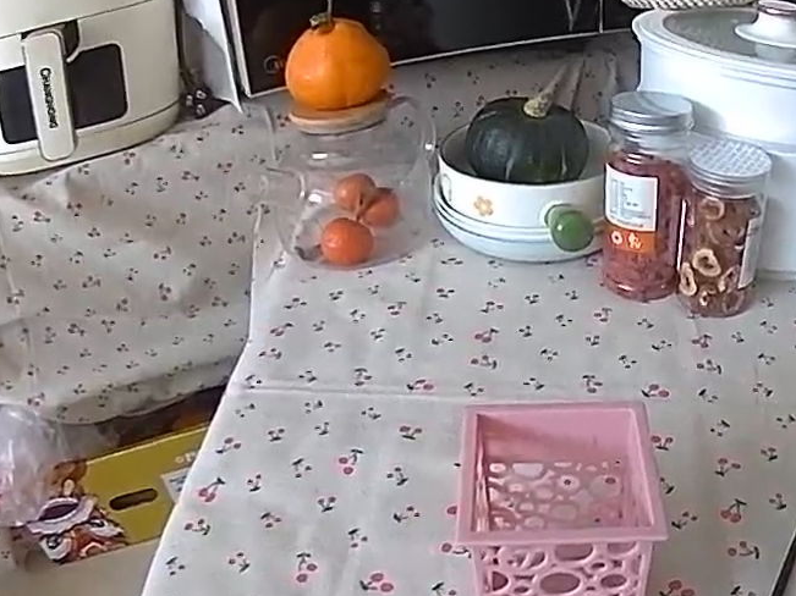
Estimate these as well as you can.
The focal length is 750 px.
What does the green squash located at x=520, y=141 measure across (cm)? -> 9.8 centimeters
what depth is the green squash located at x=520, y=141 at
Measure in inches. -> 21.9 inches
